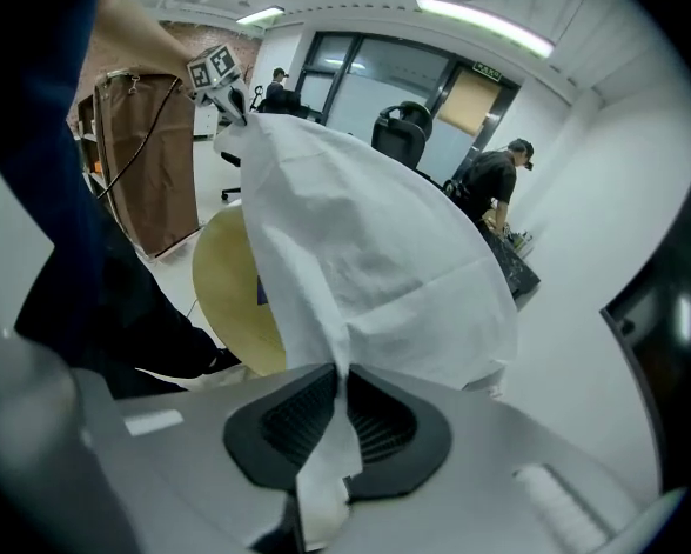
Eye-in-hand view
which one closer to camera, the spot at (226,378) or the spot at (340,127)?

The spot at (226,378) is closest.

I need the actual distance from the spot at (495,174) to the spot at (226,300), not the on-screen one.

Approximately 1632 mm.

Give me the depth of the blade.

I don't see the blade anywhere in the frame.

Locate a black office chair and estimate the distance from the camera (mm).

(403,125), 571 mm

